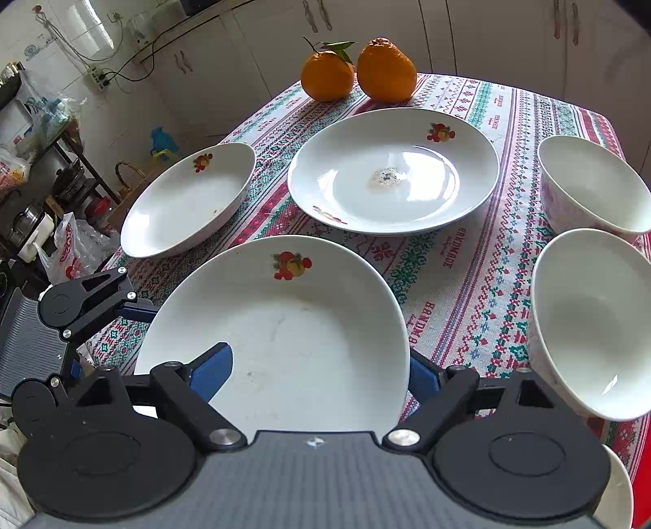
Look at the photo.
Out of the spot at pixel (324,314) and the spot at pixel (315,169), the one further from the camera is the spot at pixel (315,169).
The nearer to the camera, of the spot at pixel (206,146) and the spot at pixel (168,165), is the spot at pixel (168,165).
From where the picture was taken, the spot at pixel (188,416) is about 6.1 centimeters away.
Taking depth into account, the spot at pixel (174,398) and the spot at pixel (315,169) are 24.7 centimeters apart.
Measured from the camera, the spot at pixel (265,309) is 19.2 centimeters away.
